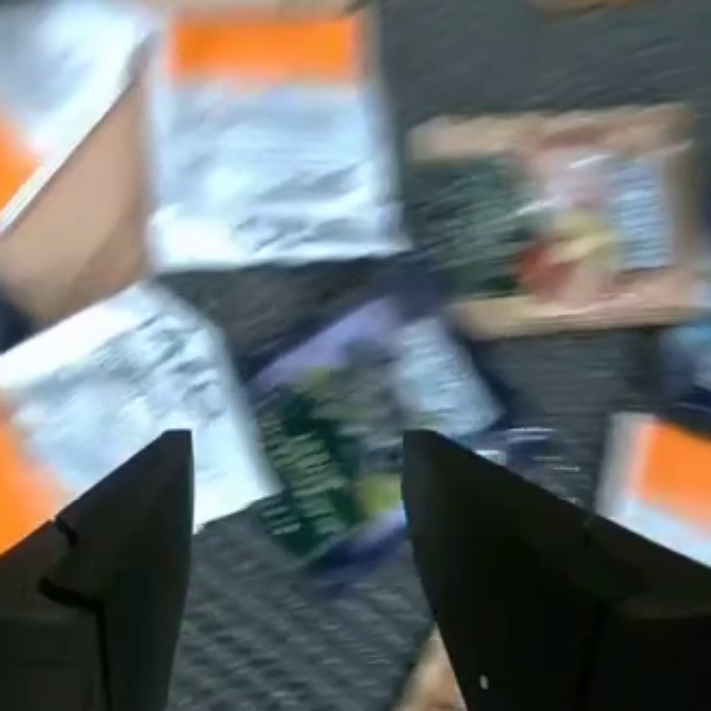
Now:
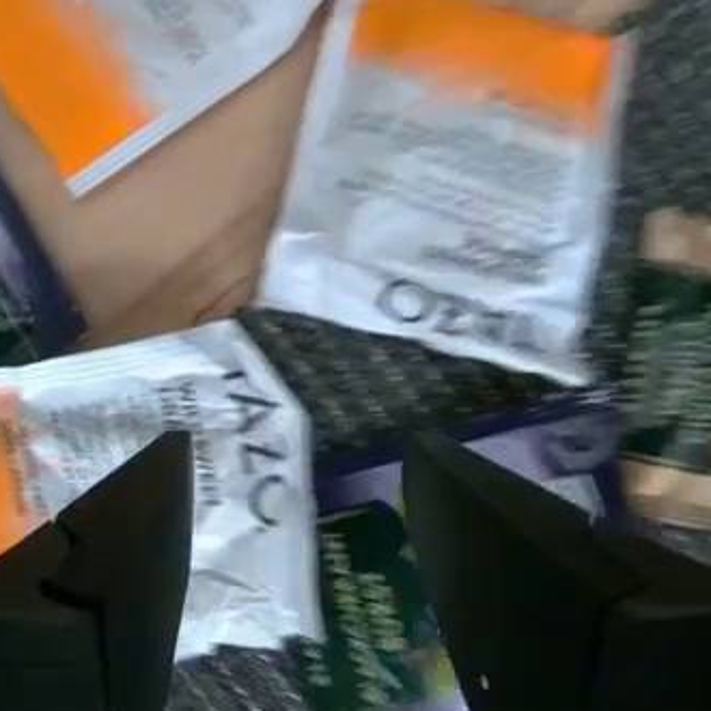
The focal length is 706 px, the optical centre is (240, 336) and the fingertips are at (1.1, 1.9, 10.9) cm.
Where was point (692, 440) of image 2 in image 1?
[494, 273]
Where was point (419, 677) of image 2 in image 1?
[363, 503]
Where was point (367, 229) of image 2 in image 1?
[214, 192]
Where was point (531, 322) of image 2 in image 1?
[351, 222]
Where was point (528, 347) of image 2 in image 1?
[356, 239]
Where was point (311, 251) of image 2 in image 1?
[180, 217]
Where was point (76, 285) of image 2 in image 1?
[19, 293]
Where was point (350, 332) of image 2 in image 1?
[227, 273]
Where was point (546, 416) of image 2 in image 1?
[385, 289]
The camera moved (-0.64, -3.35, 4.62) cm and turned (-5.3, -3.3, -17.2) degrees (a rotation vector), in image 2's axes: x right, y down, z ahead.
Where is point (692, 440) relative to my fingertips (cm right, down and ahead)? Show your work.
Same point in image 1: (494, 273)
Lens distortion: small
With the camera's turn undone = (494, 273) rotated by (5.3, 3.3, 17.2) degrees = (560, 292)
Parallax in y = 292 − 440 = -148 px
Pixels from centre = 292 − 336 = -44 px
Depth = (focal length × move down − pixels from centre × move ahead) / parallax = (706 × (-3.35) − (-44) × 4.62) / (-148) = (-2365.1 − (-203.28)) / (-148) = -2161.82 / (-148) = 14.6 cm
Right of the camera = (x − centre x) × depth / focal length = (692 − 240) × 14.6 / 706 = 9.3 cm
Down from the camera = (y − centre y) × depth / focal length = (440 − 336) × 14.6 / 706 = 2.2 cm
Offset = (right, down, depth) − fingertips = (9.3, 2.2, 14.6) − (1.1, 1.9, 10.9) = (8.2, 0.3, 3.7) cm
Would the fingertips close on that exact spot? no
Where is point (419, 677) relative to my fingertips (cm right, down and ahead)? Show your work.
Same point in image 1: (363, 503)
Lens distortion: small
With the camera's turn undone = (363, 503) rotated by (5.3, 3.3, 17.2) degrees = (357, 472)
Parallax in y = 472 − 677 = -205 px
Pixels from centre = 472 − 336 = 136 px
Depth = (focal length × move down − pixels from centre × move ahead) / parallax = (706 × (-3.35) − 136 × 4.62) / (-205) = (-2365.1 − 628.32) / (-205) = -2993.42 / (-205) = 14.6 cm
Right of the camera = (x − centre x) × depth / focal length = (419 − 240) × 14.6 / 706 = 3.7 cm
Down from the camera = (y − centre y) × depth / focal length = (677 − 336) × 14.6 / 706 = 7.1 cm
Offset = (right, down, depth) − fingertips = (3.7, 7.1, 14.6) − (1.1, 1.9, 10.9) = (2.6, 5.2, 3.7) cm
Would the fingertips close on that exact spot? no
